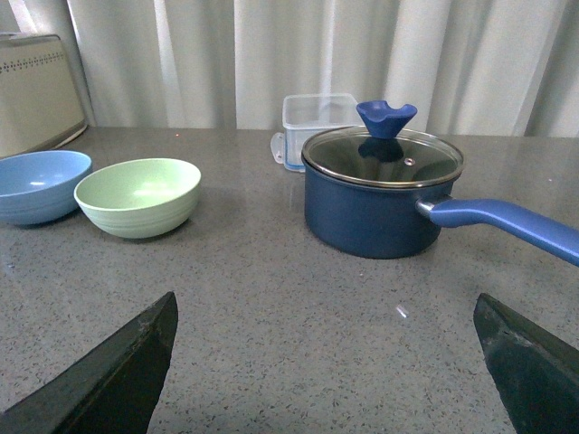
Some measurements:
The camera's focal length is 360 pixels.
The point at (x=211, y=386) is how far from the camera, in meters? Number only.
0.251
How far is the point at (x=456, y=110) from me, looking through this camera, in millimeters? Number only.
743
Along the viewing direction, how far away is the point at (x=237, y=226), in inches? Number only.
17.0
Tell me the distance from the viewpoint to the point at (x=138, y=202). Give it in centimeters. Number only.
46.2
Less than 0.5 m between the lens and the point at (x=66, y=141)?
No
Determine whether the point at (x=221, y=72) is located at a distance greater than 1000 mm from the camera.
No
